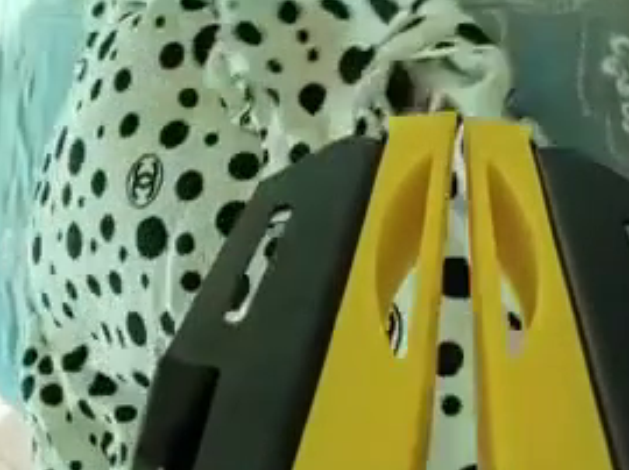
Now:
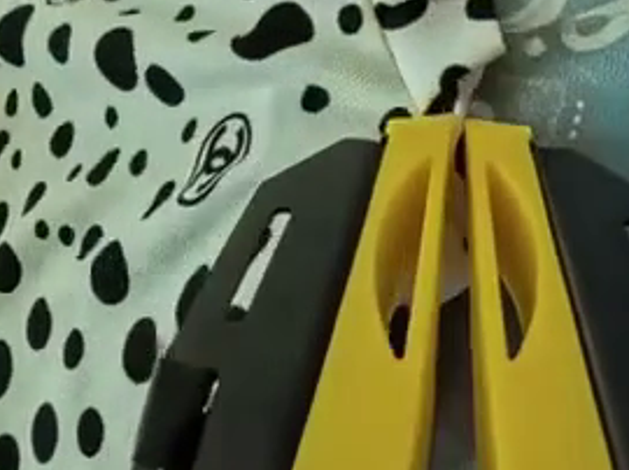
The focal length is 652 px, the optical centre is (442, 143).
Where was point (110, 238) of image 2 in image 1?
hidden
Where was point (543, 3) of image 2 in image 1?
out of view
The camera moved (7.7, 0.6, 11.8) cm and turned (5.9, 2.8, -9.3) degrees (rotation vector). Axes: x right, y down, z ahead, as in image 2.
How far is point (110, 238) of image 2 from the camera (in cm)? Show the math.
In image 1: hidden, so can't triangulate
Estimated depth ≈ 22.6 cm
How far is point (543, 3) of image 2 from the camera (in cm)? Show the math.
In image 1: out of view, so can't triangulate
Estimated depth ≈ 18.2 cm
